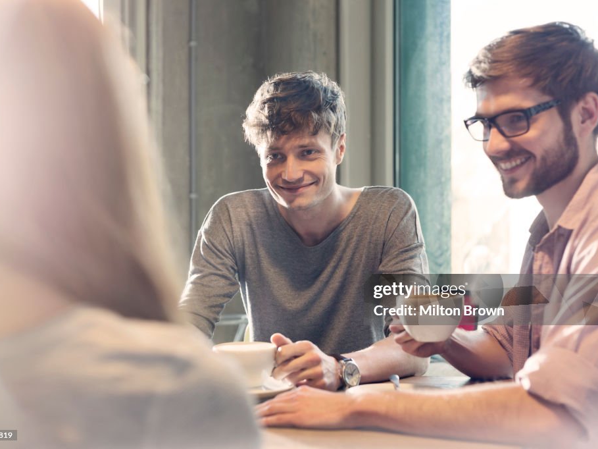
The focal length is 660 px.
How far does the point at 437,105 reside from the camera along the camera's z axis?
1.85 m

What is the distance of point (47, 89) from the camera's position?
12.1 inches

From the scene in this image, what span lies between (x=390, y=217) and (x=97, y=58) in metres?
0.96

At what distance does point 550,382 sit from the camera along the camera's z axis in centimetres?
62

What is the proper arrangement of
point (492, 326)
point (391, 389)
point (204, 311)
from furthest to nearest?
point (204, 311), point (492, 326), point (391, 389)

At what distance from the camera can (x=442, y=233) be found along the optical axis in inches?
72.8

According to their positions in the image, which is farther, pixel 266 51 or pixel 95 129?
pixel 266 51

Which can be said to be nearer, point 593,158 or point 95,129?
point 95,129

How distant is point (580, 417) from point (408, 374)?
35cm

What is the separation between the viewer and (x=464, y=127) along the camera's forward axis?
1762mm

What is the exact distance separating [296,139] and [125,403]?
971 mm

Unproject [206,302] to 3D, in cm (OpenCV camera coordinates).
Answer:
(-16, 13, 113)

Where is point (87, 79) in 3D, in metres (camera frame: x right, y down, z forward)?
(-0.10, -0.07, 0.31)

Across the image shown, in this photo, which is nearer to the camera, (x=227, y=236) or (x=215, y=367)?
(x=215, y=367)

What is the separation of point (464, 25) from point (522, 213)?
1.87ft

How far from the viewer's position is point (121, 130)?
0.32m

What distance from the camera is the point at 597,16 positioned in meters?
1.20

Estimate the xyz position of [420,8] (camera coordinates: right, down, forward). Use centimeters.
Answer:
(35, -62, 190)

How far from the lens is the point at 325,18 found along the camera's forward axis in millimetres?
1927

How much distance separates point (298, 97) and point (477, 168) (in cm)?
69

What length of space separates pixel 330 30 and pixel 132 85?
1.67 metres

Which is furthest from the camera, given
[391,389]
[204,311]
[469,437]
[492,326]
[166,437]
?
[204,311]

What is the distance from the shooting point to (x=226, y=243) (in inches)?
48.4
